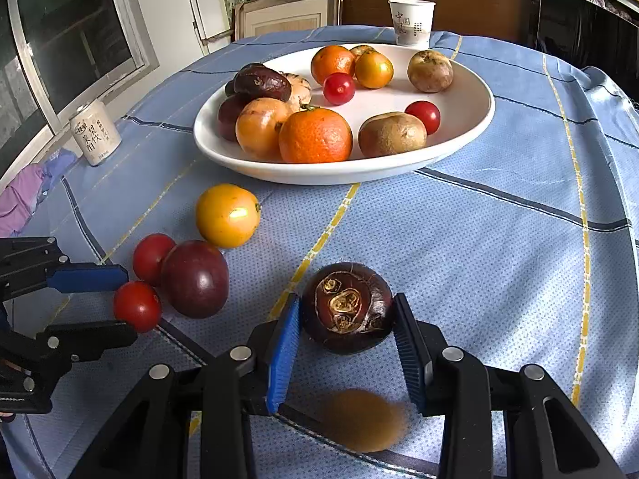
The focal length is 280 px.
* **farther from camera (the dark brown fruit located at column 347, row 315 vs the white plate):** white plate
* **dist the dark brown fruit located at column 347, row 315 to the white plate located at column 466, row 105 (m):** 0.201
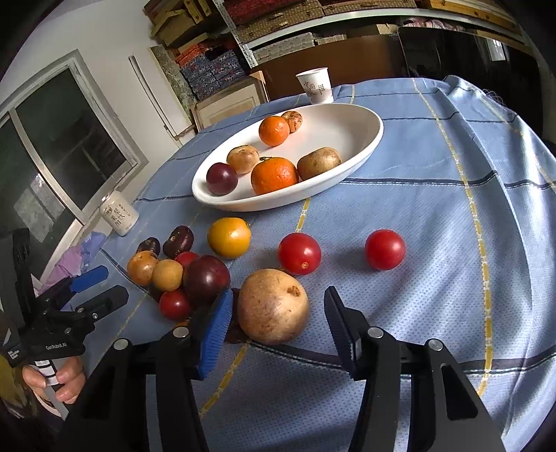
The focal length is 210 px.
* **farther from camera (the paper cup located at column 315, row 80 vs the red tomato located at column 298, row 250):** paper cup
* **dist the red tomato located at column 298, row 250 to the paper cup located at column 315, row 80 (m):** 0.407
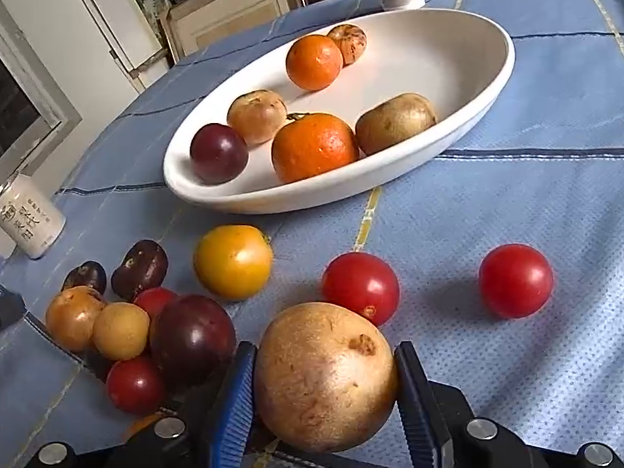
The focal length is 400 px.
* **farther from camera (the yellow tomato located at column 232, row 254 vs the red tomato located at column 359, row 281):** yellow tomato
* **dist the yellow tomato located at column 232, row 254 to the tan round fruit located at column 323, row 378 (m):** 0.096
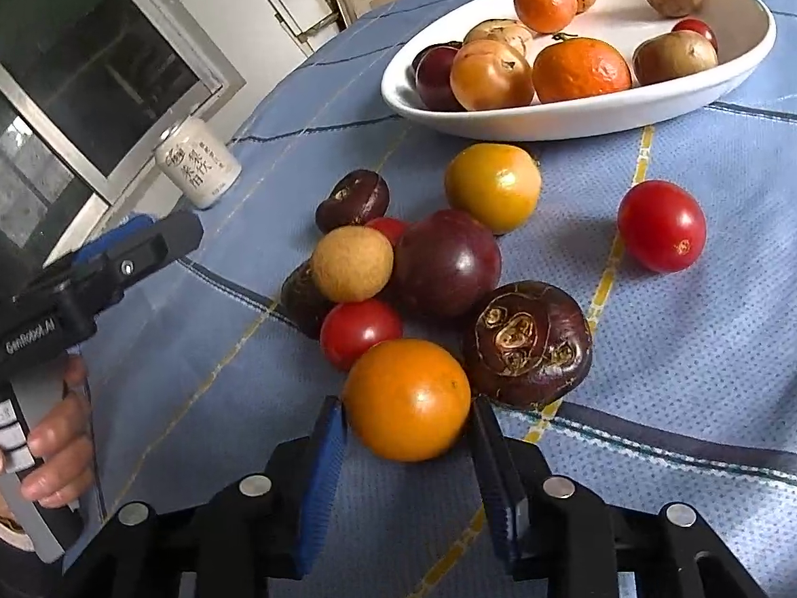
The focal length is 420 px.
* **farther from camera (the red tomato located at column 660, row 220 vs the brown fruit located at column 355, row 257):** brown fruit
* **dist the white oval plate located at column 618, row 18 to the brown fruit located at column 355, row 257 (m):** 0.276
